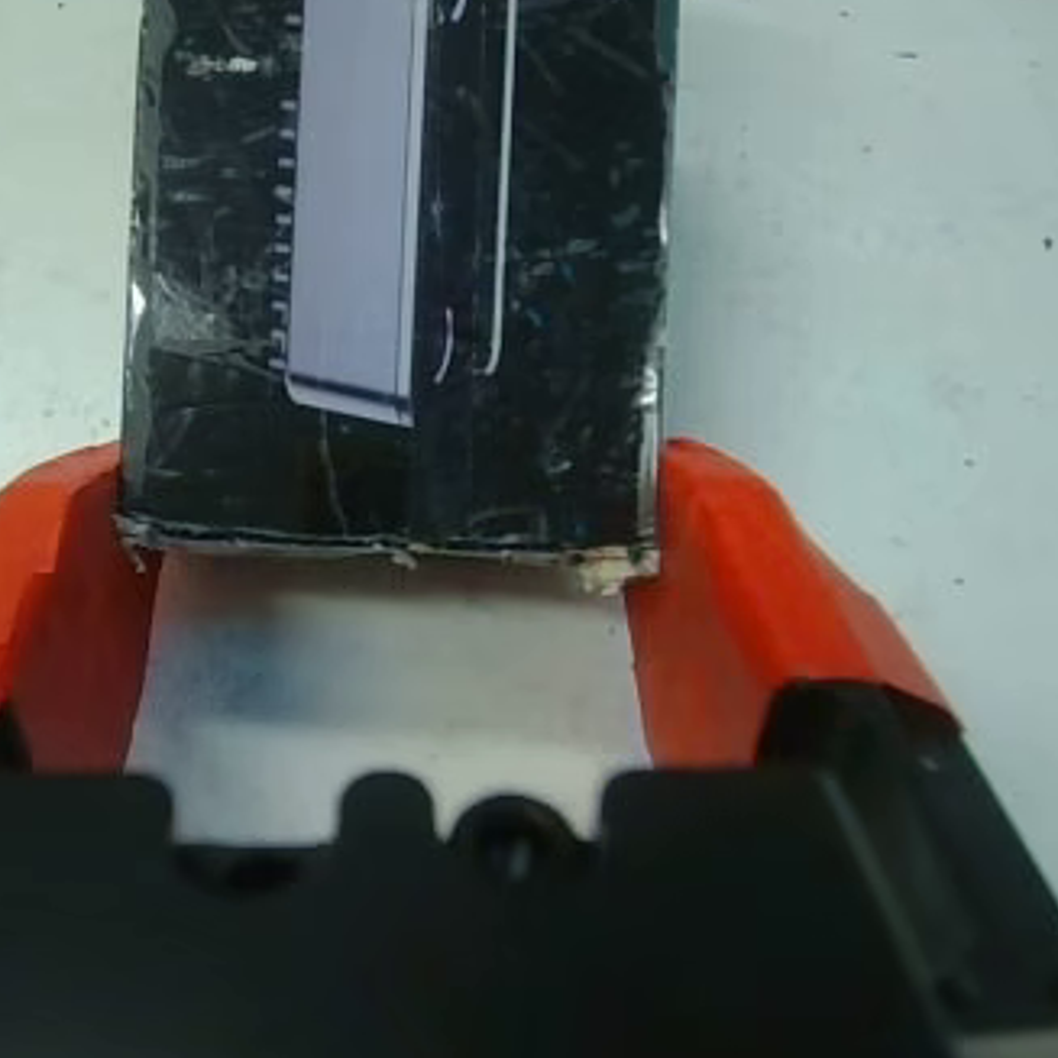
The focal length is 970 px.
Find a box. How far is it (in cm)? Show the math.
Location: (406, 76)
Opposite edges: (136, 135), (666, 157)
Apparent size = sqrt((666 - 136)^2 + (157 - 135)^2) = 530 px
Physical size ≈ 5.9 cm
Distance = focal length * physical size / apparent size = 970 * 5.9 / 530 = 10.8 cm
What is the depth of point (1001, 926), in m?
0.063
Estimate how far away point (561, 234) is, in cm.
10.7
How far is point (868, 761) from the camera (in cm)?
7.6
